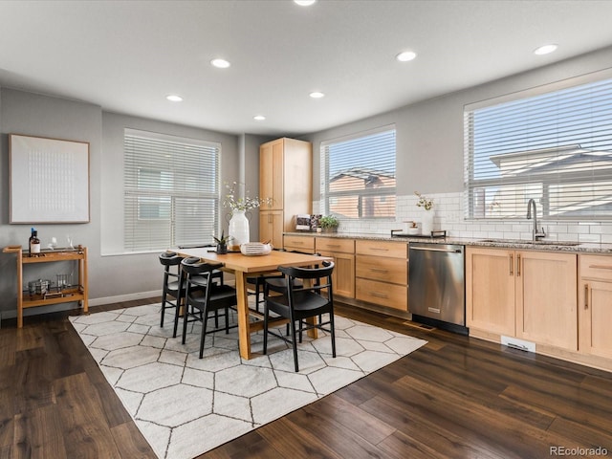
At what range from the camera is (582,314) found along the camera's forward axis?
2617mm

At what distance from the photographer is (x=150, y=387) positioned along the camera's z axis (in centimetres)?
234

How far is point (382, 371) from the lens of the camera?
8.52 feet

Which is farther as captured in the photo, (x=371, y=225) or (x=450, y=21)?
(x=371, y=225)

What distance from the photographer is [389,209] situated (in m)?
4.79

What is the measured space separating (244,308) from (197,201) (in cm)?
328

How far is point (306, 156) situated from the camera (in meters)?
5.82

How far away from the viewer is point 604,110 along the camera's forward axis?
9.86ft

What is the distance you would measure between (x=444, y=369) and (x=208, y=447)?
5.86 feet

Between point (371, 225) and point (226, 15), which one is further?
point (371, 225)

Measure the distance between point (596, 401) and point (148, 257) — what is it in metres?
5.05

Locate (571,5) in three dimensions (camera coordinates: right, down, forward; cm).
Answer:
(182, -154, 235)

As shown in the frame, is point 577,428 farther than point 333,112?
No

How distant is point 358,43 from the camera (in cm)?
286

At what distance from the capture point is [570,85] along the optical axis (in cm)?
314

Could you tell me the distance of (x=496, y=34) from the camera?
2.71 m

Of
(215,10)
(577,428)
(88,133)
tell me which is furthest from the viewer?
(88,133)

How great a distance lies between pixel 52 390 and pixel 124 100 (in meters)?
3.37

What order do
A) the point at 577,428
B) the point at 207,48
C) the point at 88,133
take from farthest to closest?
the point at 88,133 > the point at 207,48 > the point at 577,428

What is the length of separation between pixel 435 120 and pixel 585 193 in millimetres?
1726

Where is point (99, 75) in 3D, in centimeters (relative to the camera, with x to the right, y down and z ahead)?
(-209, -157, 347)

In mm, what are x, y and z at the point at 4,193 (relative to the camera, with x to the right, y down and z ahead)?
(-3410, -405, 3867)

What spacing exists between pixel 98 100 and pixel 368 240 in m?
3.76
